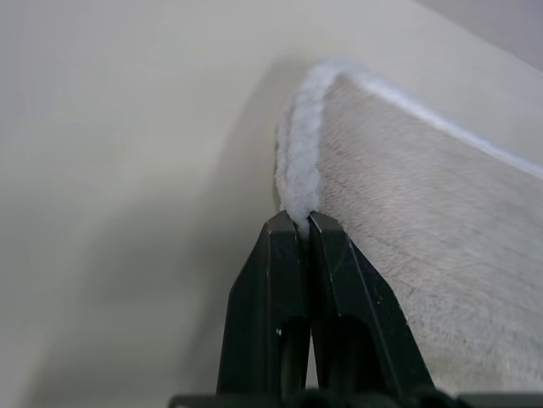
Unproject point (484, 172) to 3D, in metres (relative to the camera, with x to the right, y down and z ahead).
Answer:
(0.084, -0.013, 0.131)

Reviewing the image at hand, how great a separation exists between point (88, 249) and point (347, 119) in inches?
3.50

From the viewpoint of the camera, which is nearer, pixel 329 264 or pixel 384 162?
pixel 329 264

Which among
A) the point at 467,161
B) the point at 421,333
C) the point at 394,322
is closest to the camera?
the point at 394,322

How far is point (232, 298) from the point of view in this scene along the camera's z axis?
0.064m

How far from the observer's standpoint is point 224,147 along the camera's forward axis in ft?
0.365

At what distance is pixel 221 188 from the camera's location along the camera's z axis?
0.351 feet

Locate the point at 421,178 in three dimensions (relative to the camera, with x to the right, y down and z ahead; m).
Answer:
(0.053, -0.009, 0.117)

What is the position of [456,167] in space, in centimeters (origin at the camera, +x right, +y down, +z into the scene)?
(7.0, -1.5, 12.6)

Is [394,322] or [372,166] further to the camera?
[372,166]

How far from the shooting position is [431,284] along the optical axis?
0.105 metres

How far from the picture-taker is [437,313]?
0.337 ft

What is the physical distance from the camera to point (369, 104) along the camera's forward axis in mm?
118

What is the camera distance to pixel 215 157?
4.33 inches

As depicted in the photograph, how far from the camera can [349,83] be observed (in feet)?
0.392

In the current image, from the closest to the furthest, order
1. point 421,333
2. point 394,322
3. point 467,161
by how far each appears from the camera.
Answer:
point 394,322 → point 421,333 → point 467,161

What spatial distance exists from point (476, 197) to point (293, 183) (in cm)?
7.6

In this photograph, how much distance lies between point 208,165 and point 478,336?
0.103m

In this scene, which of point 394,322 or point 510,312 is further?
point 510,312

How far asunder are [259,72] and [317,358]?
0.329 feet

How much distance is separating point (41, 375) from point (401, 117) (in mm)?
133

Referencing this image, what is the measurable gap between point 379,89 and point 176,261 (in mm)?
93

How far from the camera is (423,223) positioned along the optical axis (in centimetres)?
11.2
